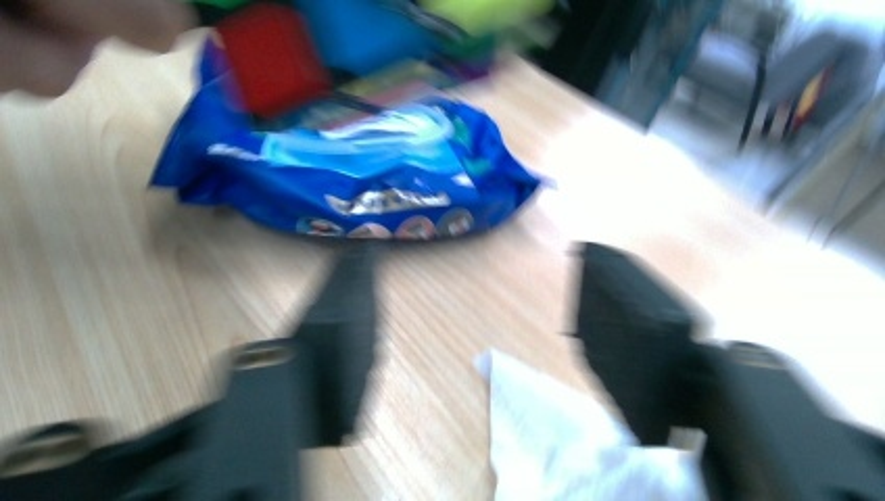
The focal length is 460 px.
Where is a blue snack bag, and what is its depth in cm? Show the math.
Pixel: (410, 174)
Edge pixels: (178, 120), (523, 203)
Size in the image = sqrt((523 - 178)**2 + (203 - 120)**2) = 355 px
Actual size ~ 18.2 cm
Depth = focal length * actual size / size in the image = 460 * 18.2 / 355 = 23.6 cm
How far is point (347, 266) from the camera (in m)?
0.09
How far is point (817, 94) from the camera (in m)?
2.89
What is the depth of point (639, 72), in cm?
163.2
